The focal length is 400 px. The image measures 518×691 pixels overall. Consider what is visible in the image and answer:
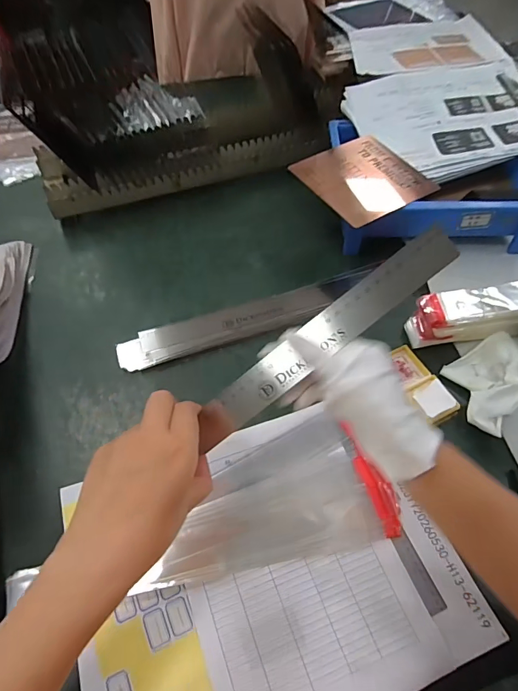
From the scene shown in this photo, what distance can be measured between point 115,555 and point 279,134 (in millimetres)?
721

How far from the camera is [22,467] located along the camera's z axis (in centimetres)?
43.4

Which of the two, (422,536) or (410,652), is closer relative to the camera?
(410,652)

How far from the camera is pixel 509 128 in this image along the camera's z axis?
2.176 ft

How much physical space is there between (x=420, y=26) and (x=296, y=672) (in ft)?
3.453

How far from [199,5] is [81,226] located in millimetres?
532

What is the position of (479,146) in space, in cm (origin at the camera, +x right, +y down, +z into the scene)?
(33.2, -28.6, 64.2)

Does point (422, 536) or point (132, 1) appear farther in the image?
point (132, 1)

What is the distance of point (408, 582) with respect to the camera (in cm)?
35.5

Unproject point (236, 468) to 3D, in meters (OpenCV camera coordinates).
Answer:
(-0.024, 0.142, 0.436)

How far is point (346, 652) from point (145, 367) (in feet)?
1.256

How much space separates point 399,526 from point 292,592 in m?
0.128

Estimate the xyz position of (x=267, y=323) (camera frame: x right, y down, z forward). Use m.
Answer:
(0.013, -0.022, 0.542)

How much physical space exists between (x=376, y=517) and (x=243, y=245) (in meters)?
0.433

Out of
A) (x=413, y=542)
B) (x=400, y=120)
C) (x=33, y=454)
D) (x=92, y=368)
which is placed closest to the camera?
(x=413, y=542)

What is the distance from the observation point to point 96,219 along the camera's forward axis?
701 millimetres

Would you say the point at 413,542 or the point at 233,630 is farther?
the point at 413,542

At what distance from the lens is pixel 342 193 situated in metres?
0.604

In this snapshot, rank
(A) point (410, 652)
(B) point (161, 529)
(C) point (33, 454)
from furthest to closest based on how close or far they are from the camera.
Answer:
(C) point (33, 454) → (A) point (410, 652) → (B) point (161, 529)

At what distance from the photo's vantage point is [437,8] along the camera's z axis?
90.5cm

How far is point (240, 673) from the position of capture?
317 millimetres

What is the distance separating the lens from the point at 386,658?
0.314 meters

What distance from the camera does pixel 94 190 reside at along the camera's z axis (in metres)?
0.661
